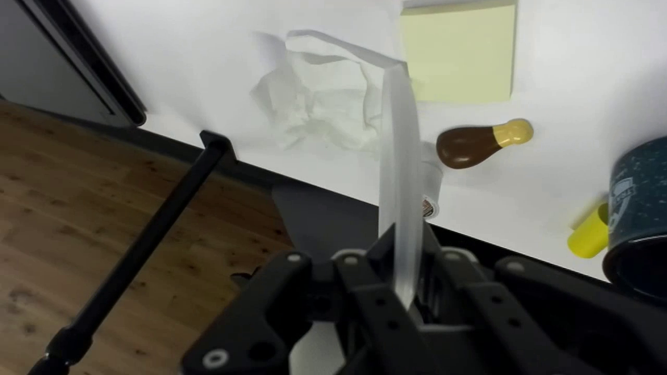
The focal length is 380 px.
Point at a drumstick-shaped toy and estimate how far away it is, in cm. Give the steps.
Pixel: (467, 147)
Opposite edges: (436, 151), (531, 137)
Size in the image = √((531 - 436)² + (151 - 137)²) = 96 px
Physical size ≈ 8.2 cm
Depth = focal length · physical size / size in the image = 380 · 8.2 / 96 = 32.5 cm
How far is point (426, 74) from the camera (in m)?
0.30
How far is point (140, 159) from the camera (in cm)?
248.5
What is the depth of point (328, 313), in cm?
11.8
